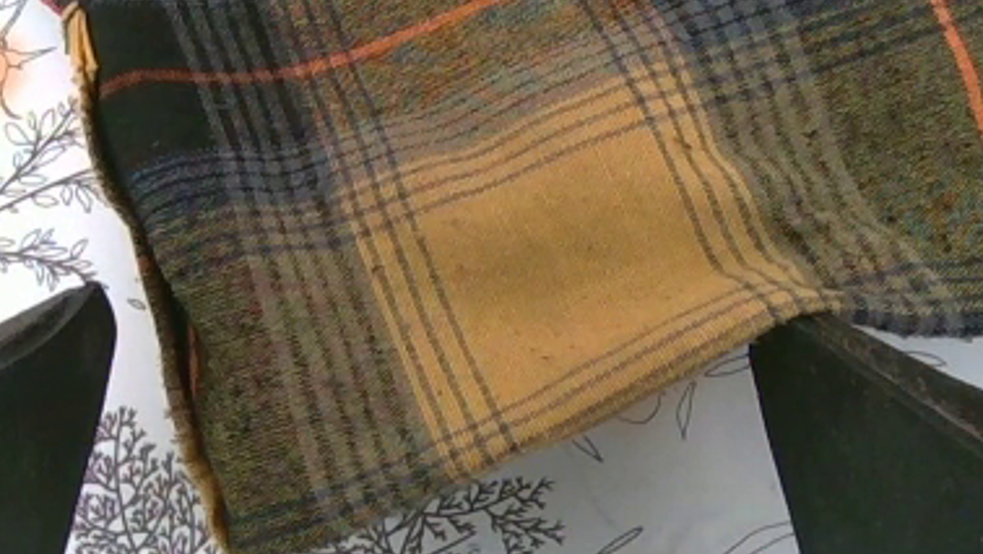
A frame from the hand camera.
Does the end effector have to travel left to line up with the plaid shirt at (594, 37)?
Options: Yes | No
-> No
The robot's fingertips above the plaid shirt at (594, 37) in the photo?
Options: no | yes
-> no
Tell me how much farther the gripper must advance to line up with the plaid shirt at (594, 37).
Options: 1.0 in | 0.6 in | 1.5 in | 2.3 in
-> 1.5 in
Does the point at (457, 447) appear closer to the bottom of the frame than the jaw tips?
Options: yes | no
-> yes
